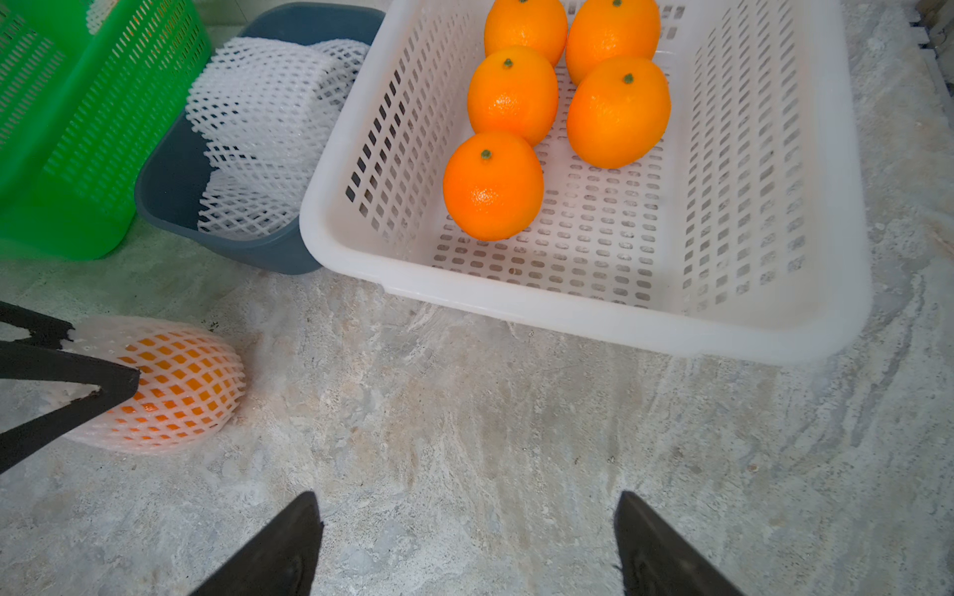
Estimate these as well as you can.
### Can you tell me the distance from the gripper's fingers to the white basket at <700, 251>?
1: 15.7 inches
2: 27.2 inches
3: 47.1 inches
4: 9.0 inches
4: 9.0 inches

### does the gripper need to shift right to line up with the green basket at <94, 92>
1: No
2: Yes
1: No

### displacement to the bare orange at <621, 108>, fingertip origin, gripper axes
1: right 4.5 inches, then up 4.1 inches, then forward 8.6 inches
2: left 4.5 inches, then up 4.1 inches, then forward 8.6 inches
3: left 4.5 inches, then down 4.1 inches, then forward 8.6 inches
4: right 4.5 inches, then down 4.1 inches, then forward 8.6 inches
1: right 4.5 inches, then up 4.1 inches, then forward 8.6 inches

### Left or right of the gripper: the blue bin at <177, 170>?
1: right
2: left
2: left

